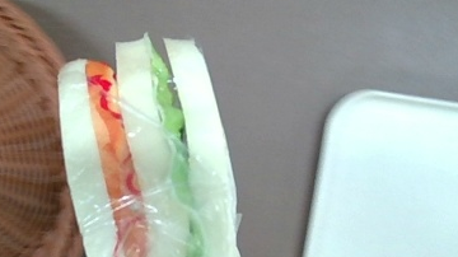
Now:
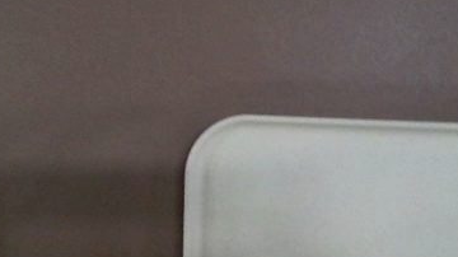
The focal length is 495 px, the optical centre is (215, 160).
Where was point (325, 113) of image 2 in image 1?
[426, 96]
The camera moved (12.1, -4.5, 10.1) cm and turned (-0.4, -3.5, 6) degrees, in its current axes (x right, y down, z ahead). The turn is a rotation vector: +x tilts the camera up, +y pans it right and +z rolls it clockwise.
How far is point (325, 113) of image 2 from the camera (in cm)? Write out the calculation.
In image 1: (426, 96)
Lens distortion: small
With the camera's turn undone = (426, 96) rotated by (0.4, 3.5, -6) degrees = (455, 67)
Disparity in x = 455 − 325 = 130 px
Pixels from centre = 455 − 215 = 240 px
Depth = (focal length × move right − pixels from centre × move ahead) ÷ disparity = (495 × 12.1 − 240 × 10.1) ÷ 130 = (5989.5 − 2424) ÷ 130 = 3565.5 ÷ 130 = 27.4 cm
